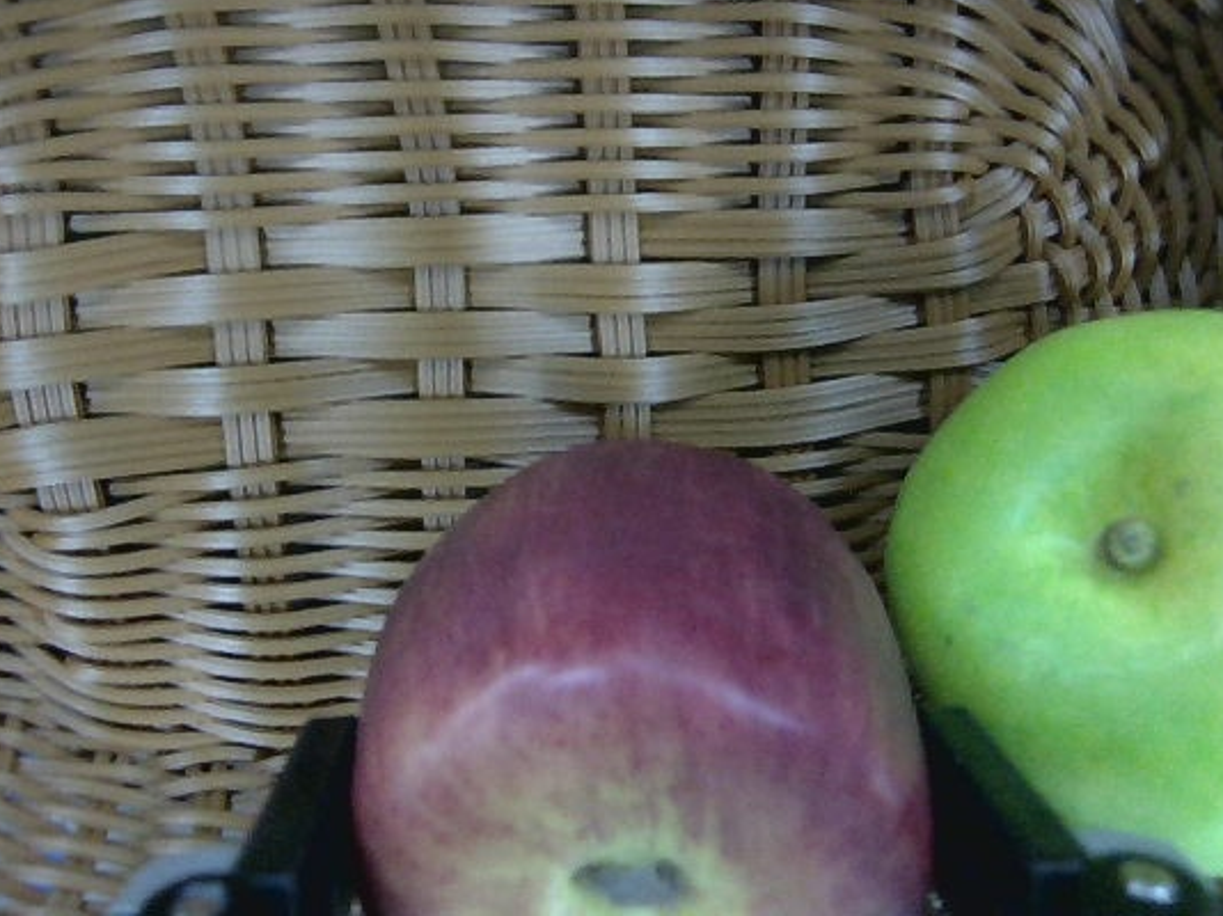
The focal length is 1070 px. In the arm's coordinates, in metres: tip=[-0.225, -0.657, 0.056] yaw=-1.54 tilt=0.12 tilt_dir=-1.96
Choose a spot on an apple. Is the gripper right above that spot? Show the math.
Apple: pixel (637, 704)
Going straight down, the gripper lands at: (589, 627)
Gap right in the image ≈ -0.005 m (as if seen from straight overhead; perspective puts the point's pixel right of the landing spot)
Gap up in the image ≈ 0.026 m (as if seen from straight overhead; perspective puts the point's pixel below the landing spot)
Image right, in the arm's axes = (cos(yaw), sin(yaw)) = (cos(-1.54), sin(-1.54)) = (0.031, -1.000)
Image up, in the arm's axes = (-sin(yaw), cos(yaw)) = (1.000, 0.031)
Move = gap right · image right + gap up · image up = -0.005 · (0.031, -1.000) + 0.026 · (1.000, 0.031) = (0.026, 0.006) m
Target = tip + move = (-0.225, -0.657) + (0.026, 0.006) = (-0.199, -0.651) m
Length of the move = √(0.026² + 0.006²) = 0.027 m
Lined up (within 0.02 m)? 0.027 ≥ 0.02, so no
